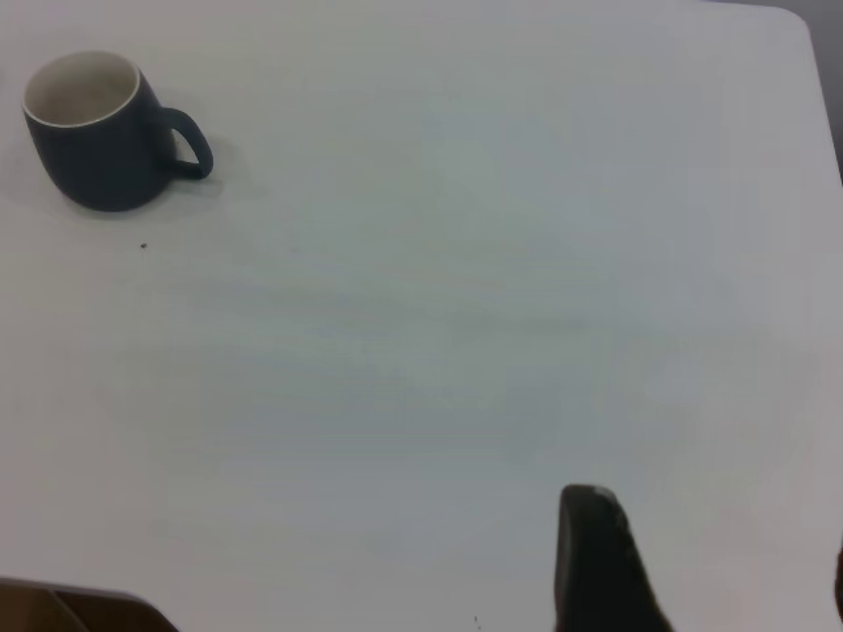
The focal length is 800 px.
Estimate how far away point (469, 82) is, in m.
0.681
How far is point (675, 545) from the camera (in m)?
0.466
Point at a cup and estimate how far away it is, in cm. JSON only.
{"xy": [100, 128], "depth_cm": 53.9}
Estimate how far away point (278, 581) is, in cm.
45.6
